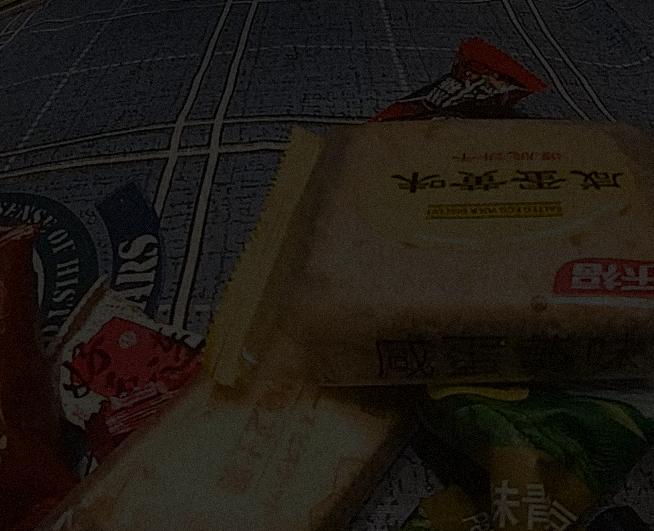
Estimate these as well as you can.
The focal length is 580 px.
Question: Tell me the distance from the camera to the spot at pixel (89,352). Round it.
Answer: 12 centimetres

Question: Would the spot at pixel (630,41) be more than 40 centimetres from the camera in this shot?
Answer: no

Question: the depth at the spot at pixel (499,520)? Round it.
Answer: 8 centimetres

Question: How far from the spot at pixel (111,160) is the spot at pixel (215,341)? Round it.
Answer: 12 centimetres

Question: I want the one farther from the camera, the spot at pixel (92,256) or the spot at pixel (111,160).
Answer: the spot at pixel (111,160)

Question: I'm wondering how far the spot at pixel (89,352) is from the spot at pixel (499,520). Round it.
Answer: 9 centimetres

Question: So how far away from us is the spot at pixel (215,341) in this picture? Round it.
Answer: 10 centimetres

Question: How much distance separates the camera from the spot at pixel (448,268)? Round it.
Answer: 10 centimetres

